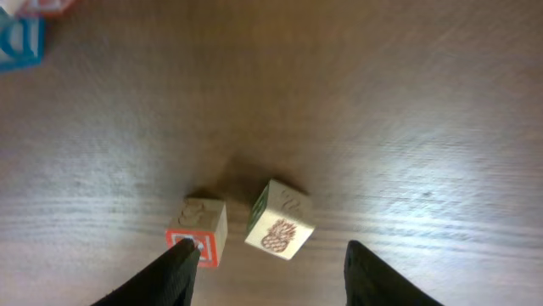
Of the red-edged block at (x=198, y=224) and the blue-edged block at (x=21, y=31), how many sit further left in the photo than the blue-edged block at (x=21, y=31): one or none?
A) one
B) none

B)

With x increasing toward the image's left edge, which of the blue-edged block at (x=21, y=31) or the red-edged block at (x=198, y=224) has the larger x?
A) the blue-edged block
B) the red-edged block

A)

